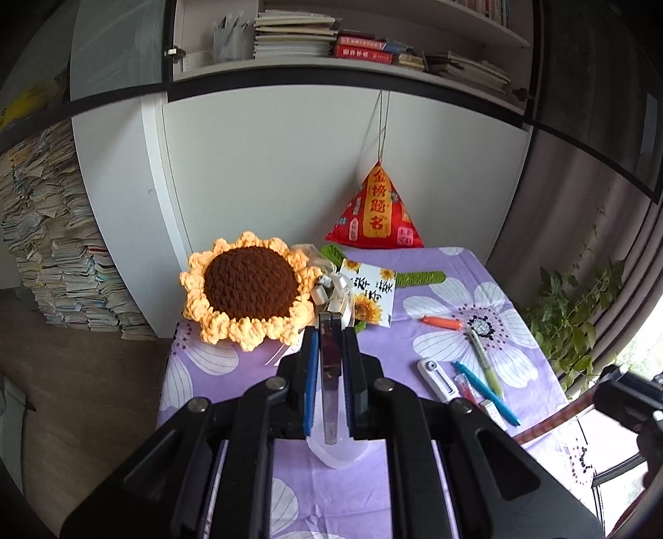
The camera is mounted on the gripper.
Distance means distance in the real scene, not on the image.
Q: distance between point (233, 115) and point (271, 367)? ~19.8 in.
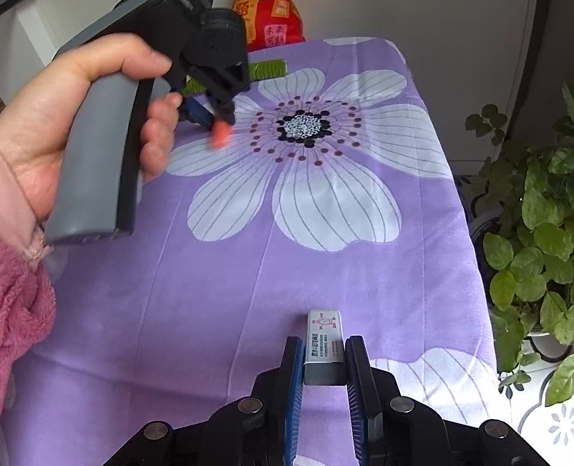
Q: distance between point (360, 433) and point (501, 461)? ~1.5 in.
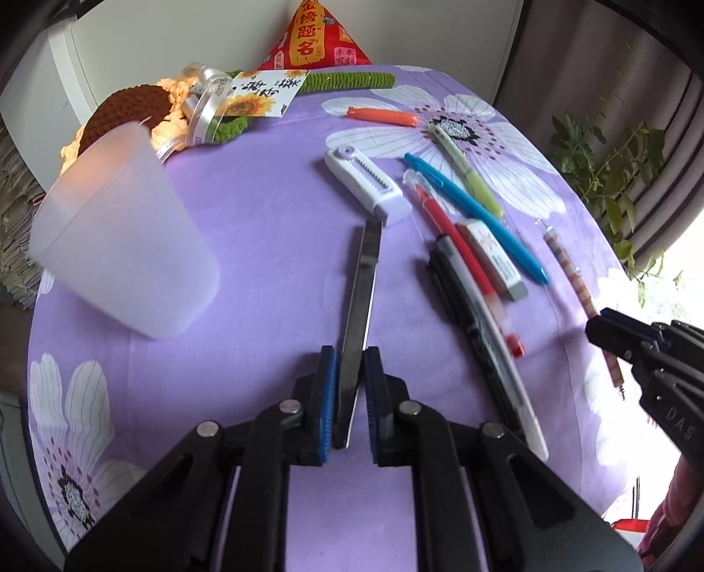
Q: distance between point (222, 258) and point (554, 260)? ~9.1 in.
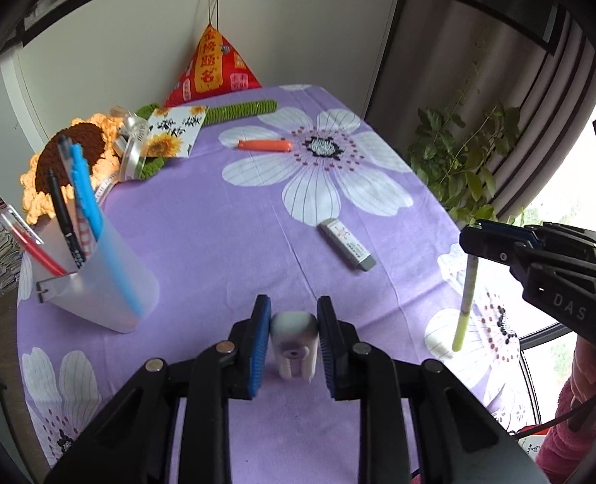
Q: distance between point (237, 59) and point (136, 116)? ~10.9 in.
